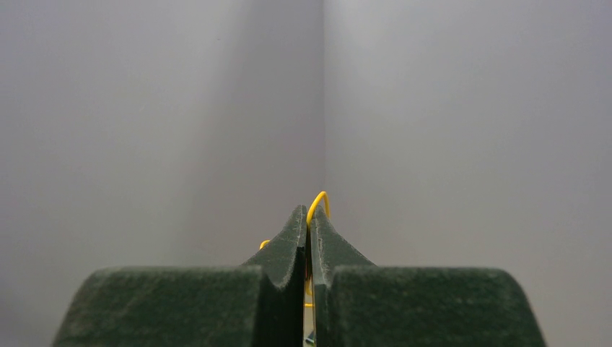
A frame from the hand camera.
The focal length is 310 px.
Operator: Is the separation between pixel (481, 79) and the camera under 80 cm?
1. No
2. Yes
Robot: 2
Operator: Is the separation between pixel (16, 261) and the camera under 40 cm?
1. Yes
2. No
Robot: 2
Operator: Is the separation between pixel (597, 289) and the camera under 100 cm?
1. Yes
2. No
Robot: 1
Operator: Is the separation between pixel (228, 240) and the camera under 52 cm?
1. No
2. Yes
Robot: 1
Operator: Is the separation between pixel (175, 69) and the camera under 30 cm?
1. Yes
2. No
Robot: 2
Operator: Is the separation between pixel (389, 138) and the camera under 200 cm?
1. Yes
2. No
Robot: 1
